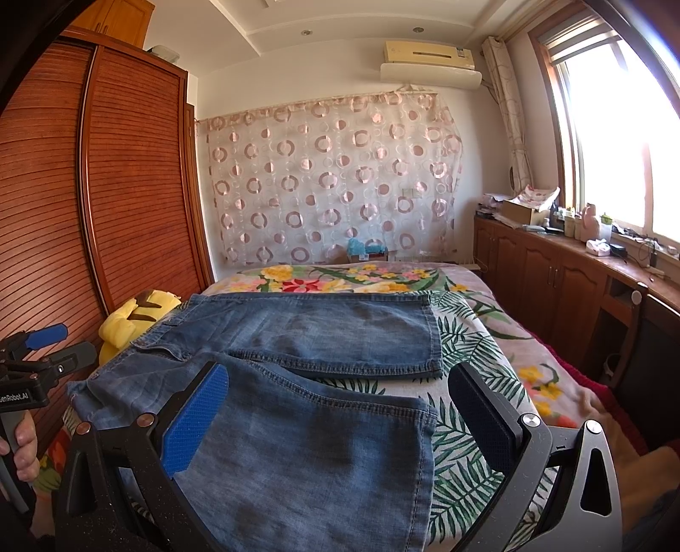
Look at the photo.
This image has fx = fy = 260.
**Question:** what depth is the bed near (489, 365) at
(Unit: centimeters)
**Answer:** The camera is 22.6 centimeters from the bed near (489, 365).

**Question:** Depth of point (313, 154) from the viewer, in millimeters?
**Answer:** It's about 1921 millimeters away.

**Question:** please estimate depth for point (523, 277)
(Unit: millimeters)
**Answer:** Approximately 1325 millimeters.

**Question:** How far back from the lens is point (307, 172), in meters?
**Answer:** About 1.970 meters from the camera.

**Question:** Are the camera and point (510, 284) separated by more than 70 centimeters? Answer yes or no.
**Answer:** Yes.

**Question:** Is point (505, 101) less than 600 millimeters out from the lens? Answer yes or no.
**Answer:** No.

